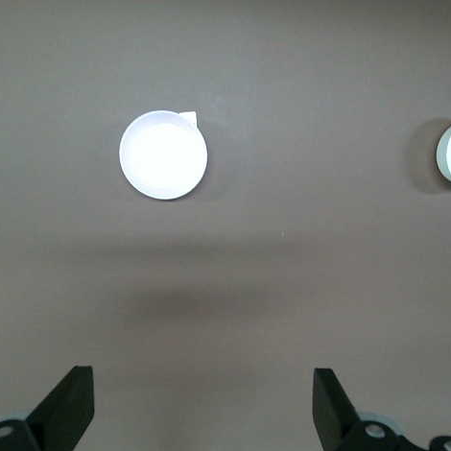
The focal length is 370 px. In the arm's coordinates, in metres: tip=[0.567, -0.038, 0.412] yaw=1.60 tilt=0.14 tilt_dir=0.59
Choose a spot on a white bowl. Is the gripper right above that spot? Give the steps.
White bowl: at (162, 149)
Where the gripper would land: (201, 219)
Gap right in the image ≈ -0.053 m
Gap up in the image ≈ 0.107 m
Image right, in the arm's axes = (cos(yaw), sin(yaw)) = (cos(1.60), sin(1.60)) = (-0.029, 1.000)
Image up, in the arm's axes = (-sin(yaw), cos(yaw)) = (-1.000, -0.029)
Move = gap right * image right + gap up * image up = -0.053 * (-0.029, 1.000) + 0.107 * (-1.000, -0.029) = (-0.105, -0.056) m
Target = tip + move = (0.567, -0.038) + (-0.105, -0.056) = (0.462, -0.094) m
Distance to move = sqrt((-0.105)^2 + (-0.056)^2) = 0.119 m
Lined up (within 0.02 m)? 0.119 >= 0.02, so no
